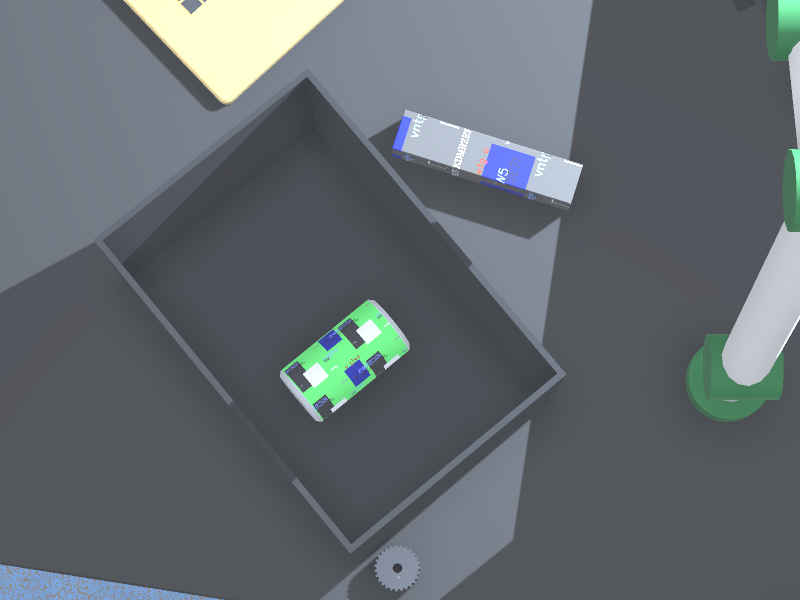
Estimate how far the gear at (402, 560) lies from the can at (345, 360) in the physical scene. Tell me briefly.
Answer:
About 0.21 m, straight-line.
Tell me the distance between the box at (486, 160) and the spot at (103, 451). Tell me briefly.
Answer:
Close to 0.49 m.
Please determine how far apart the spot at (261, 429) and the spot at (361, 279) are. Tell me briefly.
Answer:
About 0.19 m.
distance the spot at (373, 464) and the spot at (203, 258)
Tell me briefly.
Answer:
approx 0.28 m
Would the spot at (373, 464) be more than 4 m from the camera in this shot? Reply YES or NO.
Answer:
NO
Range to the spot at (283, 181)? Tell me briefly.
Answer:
Depth: 2.40 m.
